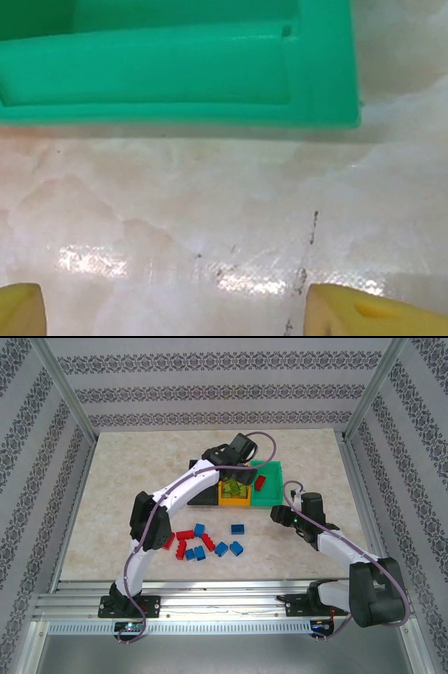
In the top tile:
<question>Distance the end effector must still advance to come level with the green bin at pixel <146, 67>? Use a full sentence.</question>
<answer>The remaining forward travel before the fingers are even with the green bin at pixel <146, 67> is 0.063 meters.</answer>
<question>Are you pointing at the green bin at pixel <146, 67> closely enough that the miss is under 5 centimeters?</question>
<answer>yes</answer>
